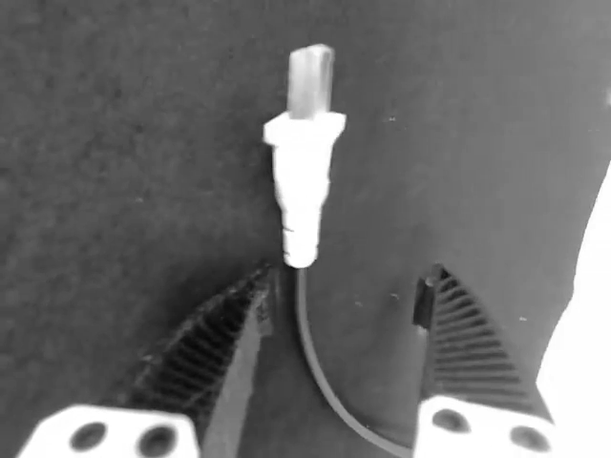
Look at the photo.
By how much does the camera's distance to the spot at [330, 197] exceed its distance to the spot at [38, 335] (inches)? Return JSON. {"answer_in": 1.6}
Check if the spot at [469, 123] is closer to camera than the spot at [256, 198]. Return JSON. {"answer": false}
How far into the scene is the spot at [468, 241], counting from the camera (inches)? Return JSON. {"answer_in": 7.0}
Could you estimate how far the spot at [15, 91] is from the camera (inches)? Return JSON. {"answer_in": 3.0}
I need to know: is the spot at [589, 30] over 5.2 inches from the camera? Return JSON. {"answer": true}
